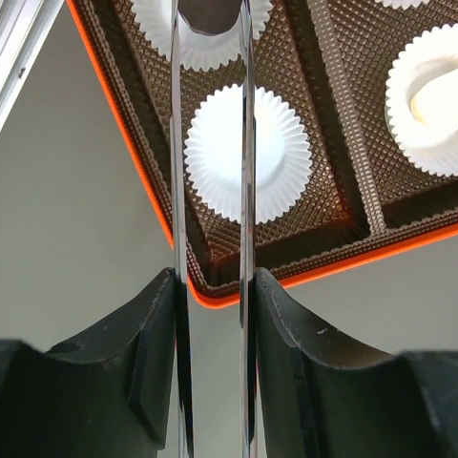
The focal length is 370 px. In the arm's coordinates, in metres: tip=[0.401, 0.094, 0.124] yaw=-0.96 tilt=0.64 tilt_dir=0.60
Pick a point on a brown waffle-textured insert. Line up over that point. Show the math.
Brown waffle-textured insert: pixel (327, 52)
Going straight down, the gripper lands at: (216, 225)
Gap right in the picture ≈ 0.054 m
Gap up in the picture ≈ 0.093 m
Picture right, in the arm's axes = (cos(yaw), sin(yaw)) = (cos(-0.96), sin(-0.96)) = (0.574, -0.819)
Picture up, in the arm's axes = (-sin(yaw), cos(yaw)) = (0.819, 0.574)
Move = gap right × picture right + gap up × picture up = 0.054 × (0.574, -0.819) + 0.093 × (0.819, 0.574) = (0.107, 0.009) m
Target = tip + move = (0.401, 0.094) + (0.107, 0.009) = (0.508, 0.103) m
Length of the move = √(0.107² + 0.009²) = 0.107 m
Lined up already (within 0.02 m)? 0.107 ≥ 0.02, so no
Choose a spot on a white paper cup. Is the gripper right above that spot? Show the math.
White paper cup: pixel (448, 48)
Going straight down, the gripper lands at: (216, 225)
Gap right in the picture ≈ 0.117 m
Gap up in the picture ≈ 0.097 m
Picture right, in the arm's axes = (cos(yaw), sin(yaw)) = (cos(-0.96), sin(-0.96)) = (0.574, -0.819)
Picture up, in the arm's axes = (-sin(yaw), cos(yaw)) = (0.819, 0.574)
Move = gap right × picture right + gap up × picture up = 0.117 × (0.574, -0.819) + 0.097 × (0.819, 0.574) = (0.147, -0.040) m
Target = tip + move = (0.401, 0.094) + (0.147, -0.040) = (0.548, 0.054) m
Length of the move = √(0.147² + (-0.040)²) = 0.152 m
Lined up (within 0.02 m)? 0.152 ≥ 0.02, so no
